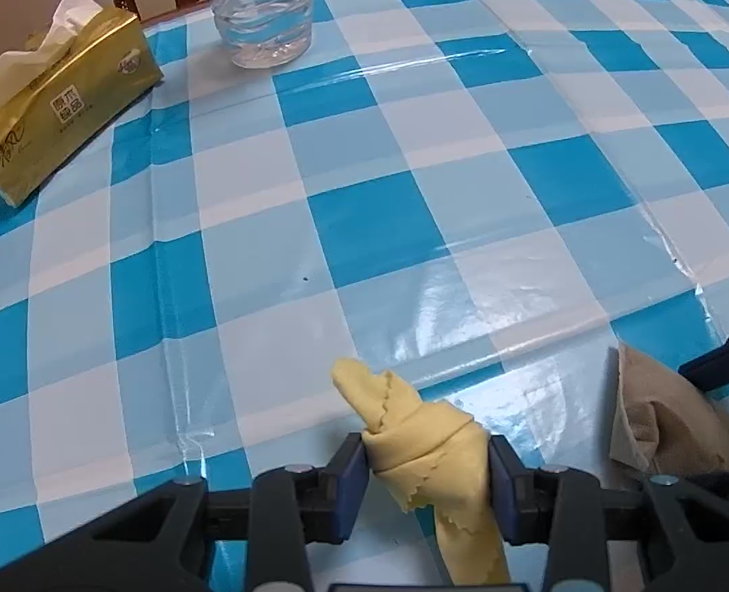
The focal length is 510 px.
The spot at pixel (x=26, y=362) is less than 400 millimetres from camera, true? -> yes
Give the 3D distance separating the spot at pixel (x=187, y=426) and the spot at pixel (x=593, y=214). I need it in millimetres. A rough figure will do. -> about 216 millimetres
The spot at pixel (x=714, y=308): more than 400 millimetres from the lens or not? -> no
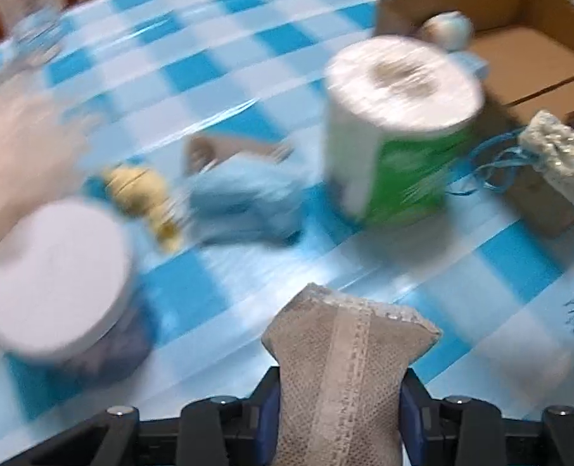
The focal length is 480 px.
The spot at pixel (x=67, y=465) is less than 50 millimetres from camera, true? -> no
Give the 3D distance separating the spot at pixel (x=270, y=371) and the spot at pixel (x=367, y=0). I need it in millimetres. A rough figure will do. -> about 532 millimetres
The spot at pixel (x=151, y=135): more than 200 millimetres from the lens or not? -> yes
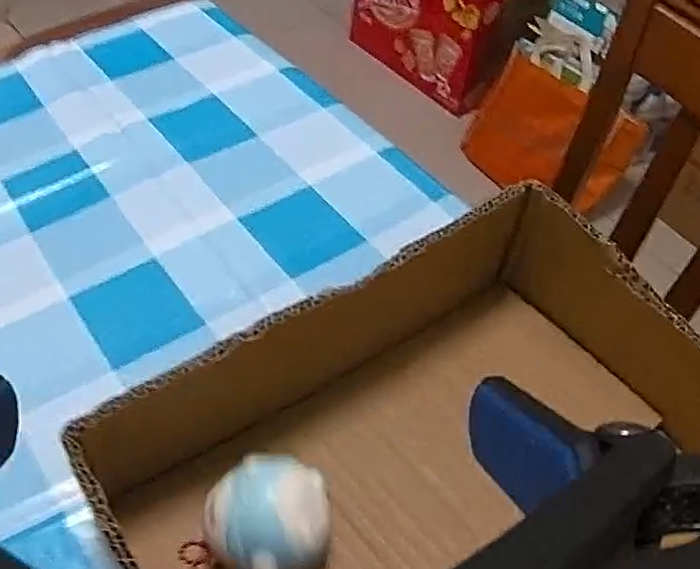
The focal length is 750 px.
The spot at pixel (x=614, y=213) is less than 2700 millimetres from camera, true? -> yes
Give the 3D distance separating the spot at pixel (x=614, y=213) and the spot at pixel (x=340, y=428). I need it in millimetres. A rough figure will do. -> about 1382 millimetres
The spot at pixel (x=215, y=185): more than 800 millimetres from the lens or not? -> no
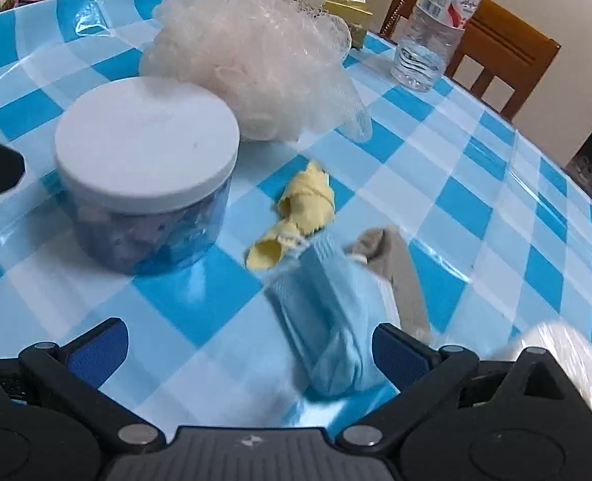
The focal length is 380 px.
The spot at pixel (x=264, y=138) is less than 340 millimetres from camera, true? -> yes
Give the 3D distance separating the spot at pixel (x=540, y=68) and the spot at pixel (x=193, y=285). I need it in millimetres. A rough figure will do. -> about 817 millimetres
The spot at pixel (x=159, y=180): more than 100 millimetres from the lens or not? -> yes
